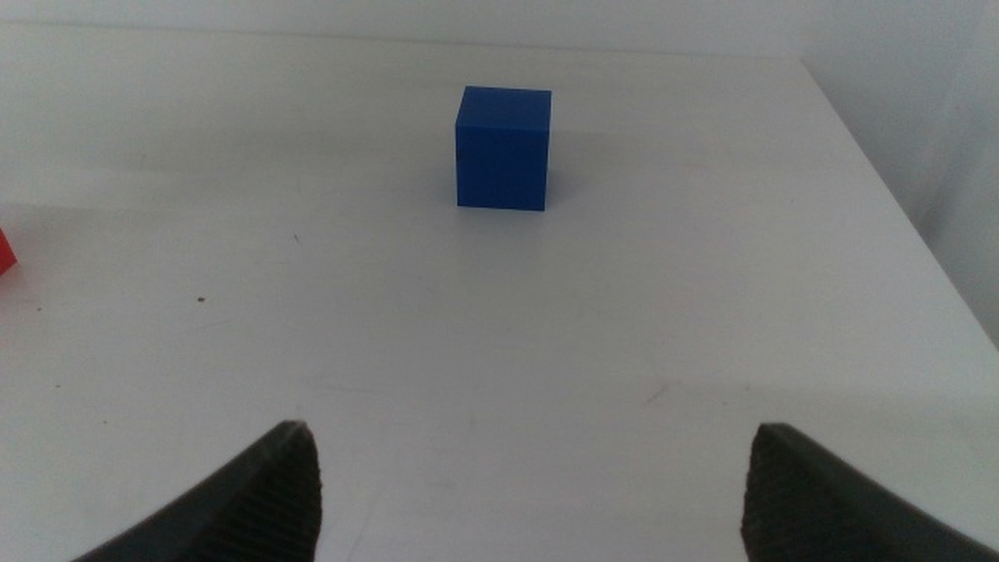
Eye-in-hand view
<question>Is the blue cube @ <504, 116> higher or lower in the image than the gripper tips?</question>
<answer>higher</answer>
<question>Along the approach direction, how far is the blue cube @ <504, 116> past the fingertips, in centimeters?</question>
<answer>roughly 29.9 cm</answer>
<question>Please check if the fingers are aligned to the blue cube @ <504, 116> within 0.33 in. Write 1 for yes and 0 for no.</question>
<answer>0</answer>
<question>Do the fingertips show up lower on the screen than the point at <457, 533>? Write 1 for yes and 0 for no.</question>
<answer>0</answer>
